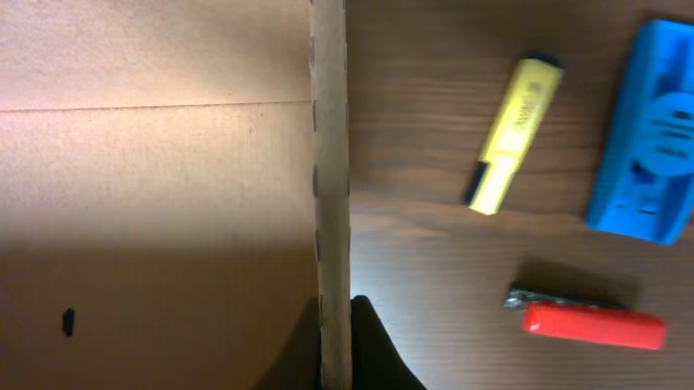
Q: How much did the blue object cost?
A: The photo can't tell us what the blue object cost.
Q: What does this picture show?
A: A close-up of a cardboard-brown surface with a vertical edge beside a dark wooden surface holding a yellow highlighter-like object, a red-handled object and a blue object, with black gripper tips at the bottom.
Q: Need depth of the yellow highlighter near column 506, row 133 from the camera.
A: 23.9 centimetres.
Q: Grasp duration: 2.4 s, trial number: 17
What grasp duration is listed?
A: 2.4 s
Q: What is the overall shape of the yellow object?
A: Long and narrow
